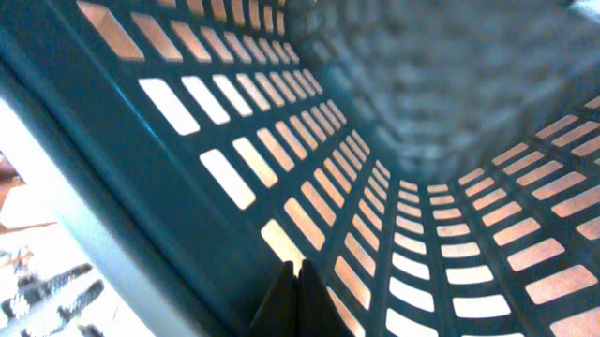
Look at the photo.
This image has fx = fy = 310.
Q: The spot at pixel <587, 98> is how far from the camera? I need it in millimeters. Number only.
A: 234
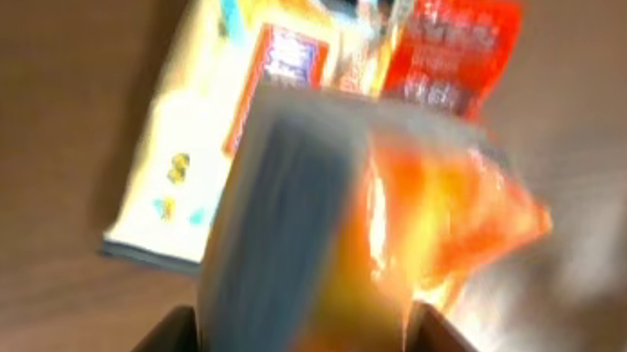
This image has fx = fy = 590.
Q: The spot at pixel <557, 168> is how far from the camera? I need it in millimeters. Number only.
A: 445
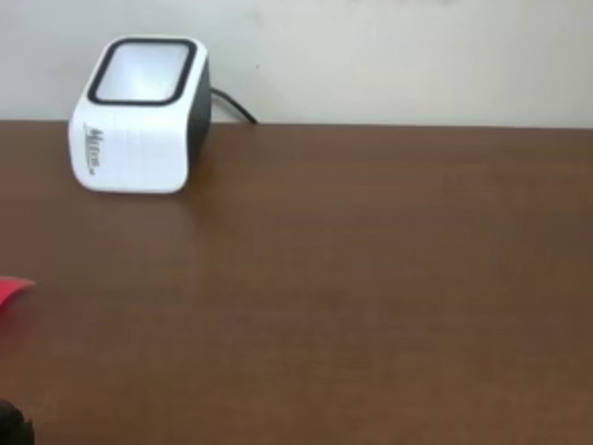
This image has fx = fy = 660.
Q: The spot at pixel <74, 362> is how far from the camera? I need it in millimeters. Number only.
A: 361
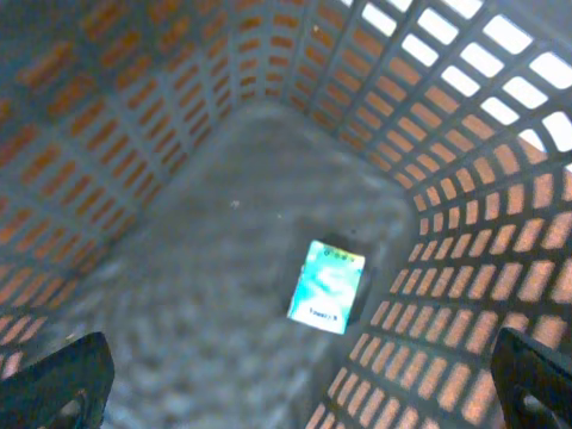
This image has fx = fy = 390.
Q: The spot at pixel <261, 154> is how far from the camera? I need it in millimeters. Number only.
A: 400
